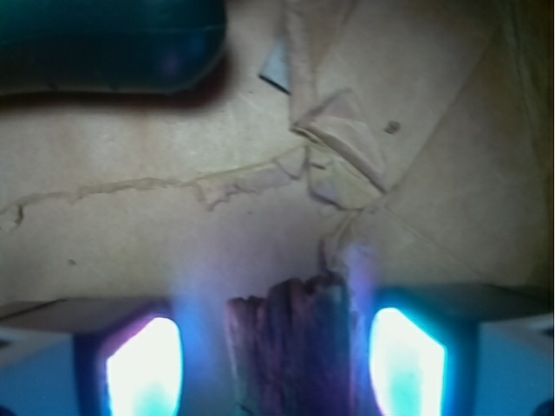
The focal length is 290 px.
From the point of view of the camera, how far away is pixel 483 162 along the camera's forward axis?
2.79 inches

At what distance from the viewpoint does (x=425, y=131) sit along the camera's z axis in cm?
7.1

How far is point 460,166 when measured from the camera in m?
0.071

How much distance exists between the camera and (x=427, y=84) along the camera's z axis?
0.071 meters

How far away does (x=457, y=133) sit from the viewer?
0.233 feet

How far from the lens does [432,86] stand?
2.78 inches

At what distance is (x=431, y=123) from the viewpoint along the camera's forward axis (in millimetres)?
71

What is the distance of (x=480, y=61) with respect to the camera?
70 millimetres

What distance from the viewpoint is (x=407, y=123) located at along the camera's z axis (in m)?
0.071
